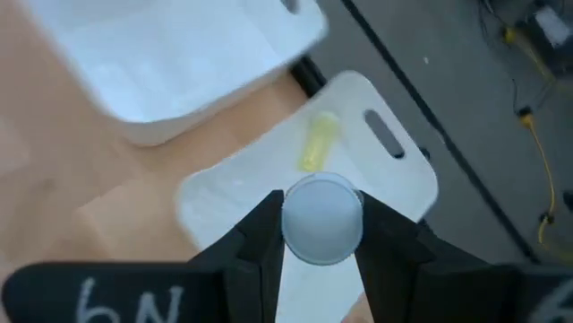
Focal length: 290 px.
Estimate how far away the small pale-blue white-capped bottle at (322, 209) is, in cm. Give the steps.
True size: about 2.9 cm
Edge pixels: (322, 173), (322, 265)
Size in pixels = 265 - 173 = 92 px
Depth = focal length * true size / size in pixels = 290 * 2.9 / 92 = 9.1 cm
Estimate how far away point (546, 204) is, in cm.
182.9
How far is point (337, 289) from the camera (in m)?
0.280
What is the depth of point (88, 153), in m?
0.239
